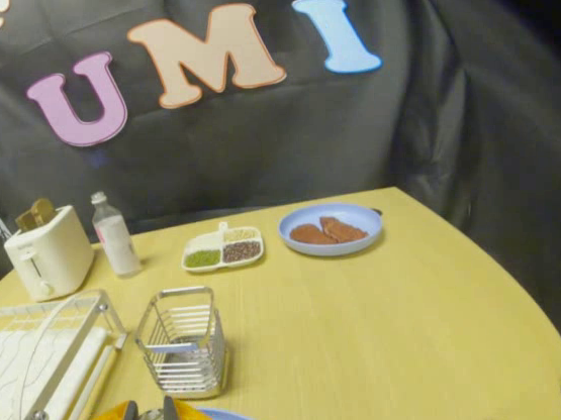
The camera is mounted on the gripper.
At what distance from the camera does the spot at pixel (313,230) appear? Roughly 64.5 centimetres.
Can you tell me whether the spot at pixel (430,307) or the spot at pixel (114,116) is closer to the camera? The spot at pixel (430,307).
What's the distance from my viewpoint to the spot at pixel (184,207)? Roughly 90.0 centimetres.
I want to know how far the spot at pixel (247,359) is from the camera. Roughly 35.8 centimetres.
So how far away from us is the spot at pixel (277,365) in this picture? Roughly 34.7 centimetres.
